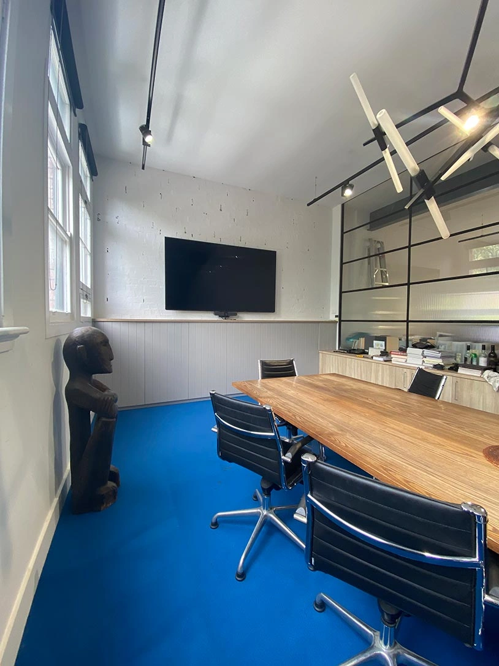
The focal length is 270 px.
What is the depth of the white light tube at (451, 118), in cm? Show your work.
Opposite edges: (439, 107), (469, 134)
Actual size ~ 21.5 cm
Size in the image = sqrt((469 - 439)**2 + (134 - 107)**2) = 40 px
Distance from the camera = focal length * actual size / size in the image = 270 * 21.5 / 40 = 145.1 cm
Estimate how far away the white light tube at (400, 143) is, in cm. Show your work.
Opposite edges: (379, 111), (416, 175)
Actual size ~ 39.5 cm
Size in the image = sqrt((416 - 379)**2 + (175 - 111)**2) = 74 px
Distance from the camera = focal length * actual size / size in the image = 270 * 39.5 / 74 = 144.1 cm
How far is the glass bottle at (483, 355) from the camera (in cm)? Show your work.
Opposite edges: (483, 344), (483, 367)
Actual size ~ 25.3 cm
Size in the image = 367 - 344 = 23 px
Distance from the camera = focal length * actual size / size in the image = 270 * 25.3 / 23 = 297.0 cm
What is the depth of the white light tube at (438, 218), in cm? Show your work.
Opposite edges: (428, 199), (447, 238)
Actual size ~ 28.1 cm
Size in the image = sqrt((447 - 428)**2 + (238 - 199)**2) = 43 px
Distance from the camera = focal length * actual size / size in the image = 270 * 28.1 / 43 = 176.4 cm
